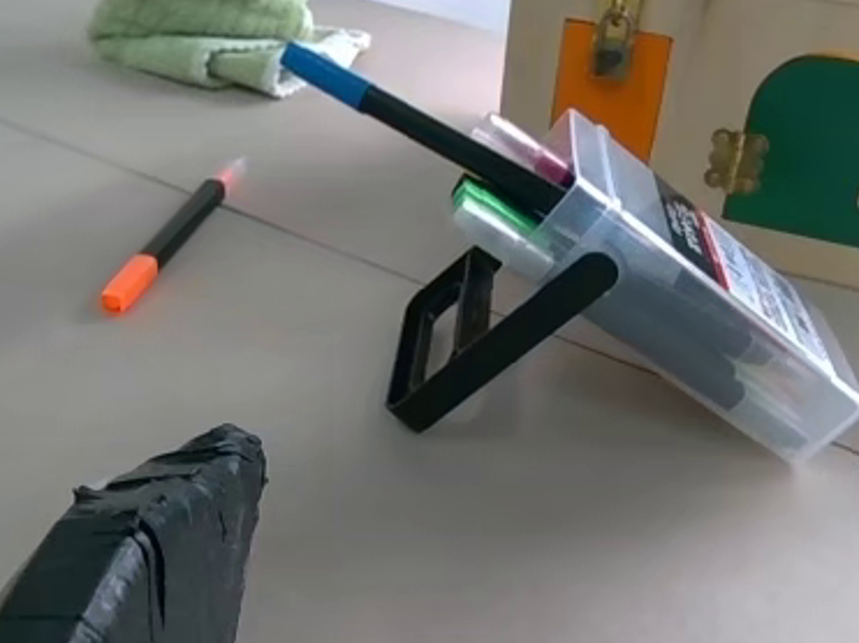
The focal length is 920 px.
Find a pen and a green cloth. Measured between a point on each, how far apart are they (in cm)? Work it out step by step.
Pen: at (519, 186), depth ≈ 27.1 cm
Green cloth: at (207, 12), depth ≈ 54.0 cm
Difference across the image ≈ 23.9 cm
Depth difference = 54.0 - 27.1 = 26.9 cm
Total distance = sqrt(difference across the image^2 + depth difference^2) = sqrt(23.9^2 + 26.9^2) = 36.0 cm
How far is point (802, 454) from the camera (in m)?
0.317
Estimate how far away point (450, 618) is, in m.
0.252
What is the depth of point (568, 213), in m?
0.265
